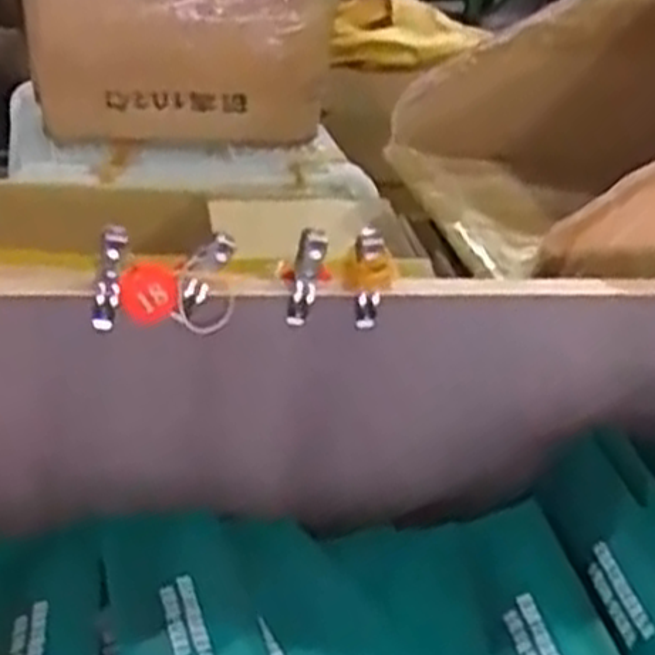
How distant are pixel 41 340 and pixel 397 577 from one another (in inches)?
10.52

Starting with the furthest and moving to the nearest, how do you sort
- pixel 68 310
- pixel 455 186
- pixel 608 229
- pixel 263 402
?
1. pixel 455 186
2. pixel 608 229
3. pixel 263 402
4. pixel 68 310

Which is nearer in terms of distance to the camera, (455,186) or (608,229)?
(608,229)

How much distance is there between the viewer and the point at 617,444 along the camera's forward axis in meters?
0.699

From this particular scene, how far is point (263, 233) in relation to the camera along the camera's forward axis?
43.08 inches

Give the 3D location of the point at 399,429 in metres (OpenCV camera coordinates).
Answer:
(0.048, 0.068, 0.724)

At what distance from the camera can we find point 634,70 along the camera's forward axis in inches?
42.80

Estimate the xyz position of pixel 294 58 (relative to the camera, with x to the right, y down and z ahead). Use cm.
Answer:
(-3.8, -30.4, 127.0)

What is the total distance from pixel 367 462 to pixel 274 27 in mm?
652

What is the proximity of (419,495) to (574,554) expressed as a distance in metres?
0.122

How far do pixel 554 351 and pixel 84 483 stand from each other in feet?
1.055

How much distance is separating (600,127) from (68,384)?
2.191ft

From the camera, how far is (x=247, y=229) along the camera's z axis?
3.553 ft

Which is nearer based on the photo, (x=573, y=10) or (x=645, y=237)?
(x=645, y=237)

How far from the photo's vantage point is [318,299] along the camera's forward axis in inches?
26.00

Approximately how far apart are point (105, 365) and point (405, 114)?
50.8 centimetres

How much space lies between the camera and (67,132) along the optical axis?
1230 millimetres

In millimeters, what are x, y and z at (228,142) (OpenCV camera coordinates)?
(-120, -220, 1324)

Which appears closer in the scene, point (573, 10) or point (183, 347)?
point (183, 347)

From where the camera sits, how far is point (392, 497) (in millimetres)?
747

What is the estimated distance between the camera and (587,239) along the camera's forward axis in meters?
0.761

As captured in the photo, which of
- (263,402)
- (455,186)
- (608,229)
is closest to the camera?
(263,402)

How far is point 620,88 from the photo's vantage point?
1.095 meters
